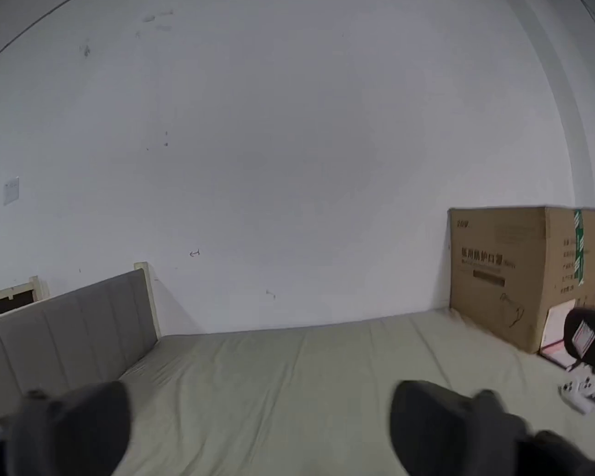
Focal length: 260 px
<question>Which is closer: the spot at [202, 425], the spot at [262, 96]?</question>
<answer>spot at [202, 425]</answer>
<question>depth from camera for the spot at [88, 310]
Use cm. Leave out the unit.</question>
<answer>63.7</answer>
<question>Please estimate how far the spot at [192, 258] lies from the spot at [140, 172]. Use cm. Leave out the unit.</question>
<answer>51.2</answer>
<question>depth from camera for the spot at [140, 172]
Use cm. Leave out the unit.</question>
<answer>110.3</answer>
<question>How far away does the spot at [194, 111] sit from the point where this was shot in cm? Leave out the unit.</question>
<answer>110.5</answer>
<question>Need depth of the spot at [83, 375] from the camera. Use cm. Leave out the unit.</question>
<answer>53.6</answer>
